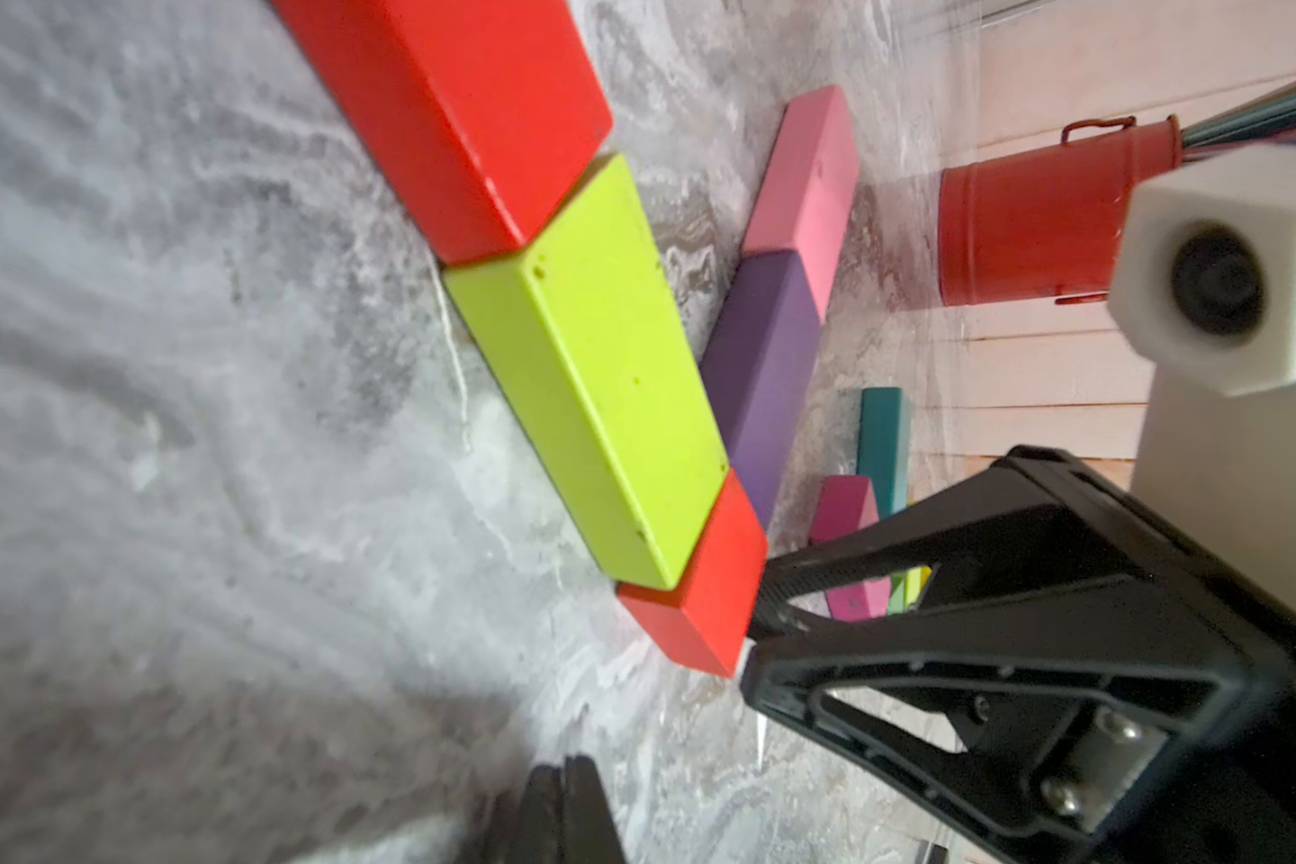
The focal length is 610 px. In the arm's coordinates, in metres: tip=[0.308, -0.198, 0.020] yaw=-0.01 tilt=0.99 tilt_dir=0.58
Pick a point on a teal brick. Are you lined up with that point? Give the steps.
Teal brick: at (883, 441)
Spot straight below the gripper: (536, 773)
Gap right in the picture ≈ 0.200 m
Gap up in the picture ≈ 0.053 m
Picture right, in the arm's axes = (cos(yaw), sin(yaw)) = (cos(-0.01), sin(-0.01)) = (1.000, -0.010)
Picture up, in the arm's axes = (-sin(yaw), cos(yaw)) = (0.010, 1.000)
Move = gap right * picture right + gap up * picture up = 0.200 * (1.000, -0.010) + 0.053 * (0.010, 1.000) = (0.201, 0.051) m
Goal = tip + move = (0.308, -0.198) + (0.201, 0.051) = (0.509, -0.147) m
Length of the move = sqrt(0.201^2 + 0.051^2) = 0.207 m
Lined up (within 0.02 m)? 0.207 >= 0.02, so no
